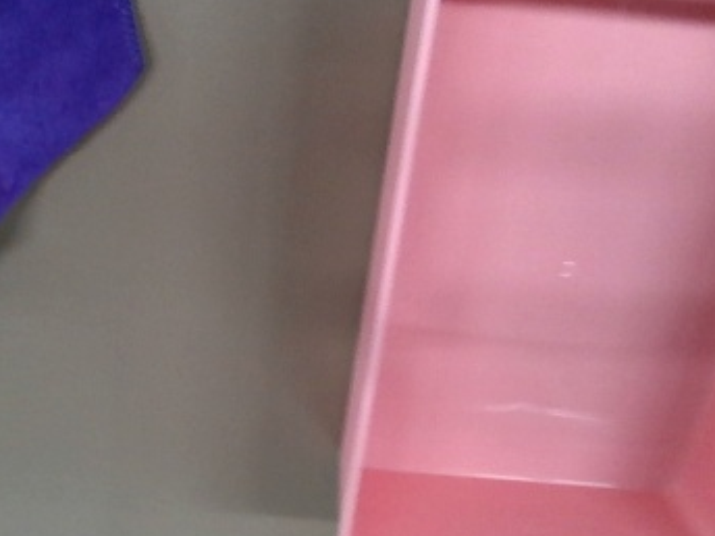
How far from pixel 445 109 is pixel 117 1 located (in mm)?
177

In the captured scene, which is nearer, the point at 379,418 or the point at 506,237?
the point at 506,237

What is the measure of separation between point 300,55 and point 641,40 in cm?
17.4

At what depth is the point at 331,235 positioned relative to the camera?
0.455 m

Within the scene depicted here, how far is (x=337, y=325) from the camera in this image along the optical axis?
1.566 ft

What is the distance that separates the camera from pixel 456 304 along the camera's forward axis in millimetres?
476

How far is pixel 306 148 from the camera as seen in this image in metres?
0.435

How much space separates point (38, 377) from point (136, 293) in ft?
0.281

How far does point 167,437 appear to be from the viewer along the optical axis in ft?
1.637

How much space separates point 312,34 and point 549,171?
0.484 feet

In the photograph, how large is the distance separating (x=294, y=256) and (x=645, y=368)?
22.4 centimetres

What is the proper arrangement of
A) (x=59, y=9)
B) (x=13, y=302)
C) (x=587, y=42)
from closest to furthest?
(x=59, y=9)
(x=587, y=42)
(x=13, y=302)

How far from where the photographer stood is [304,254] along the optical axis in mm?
458

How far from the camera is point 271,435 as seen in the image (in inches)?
19.84

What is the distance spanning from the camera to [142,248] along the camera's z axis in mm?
450

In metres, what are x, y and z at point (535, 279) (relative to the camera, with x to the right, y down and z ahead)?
(0.100, 0.007, 0.474)

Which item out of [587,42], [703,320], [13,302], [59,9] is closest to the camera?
[59,9]

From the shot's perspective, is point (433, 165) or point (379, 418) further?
point (379, 418)

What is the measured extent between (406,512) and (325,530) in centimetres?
7.8

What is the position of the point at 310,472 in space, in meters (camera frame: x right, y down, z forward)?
(-0.031, 0.132, 0.518)

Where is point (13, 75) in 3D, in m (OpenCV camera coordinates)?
(-0.177, -0.099, 0.398)

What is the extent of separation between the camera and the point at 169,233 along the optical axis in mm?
448

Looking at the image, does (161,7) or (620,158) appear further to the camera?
(620,158)
